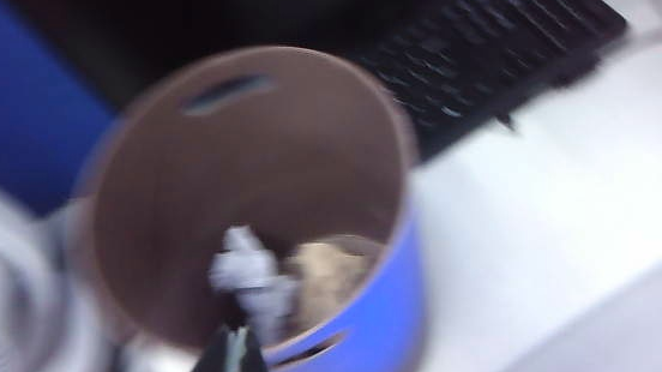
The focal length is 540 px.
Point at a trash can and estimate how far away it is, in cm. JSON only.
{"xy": [282, 142], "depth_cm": 43.3}
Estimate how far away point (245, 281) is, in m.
0.466
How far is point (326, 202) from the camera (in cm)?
48.7
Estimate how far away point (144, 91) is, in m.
0.506
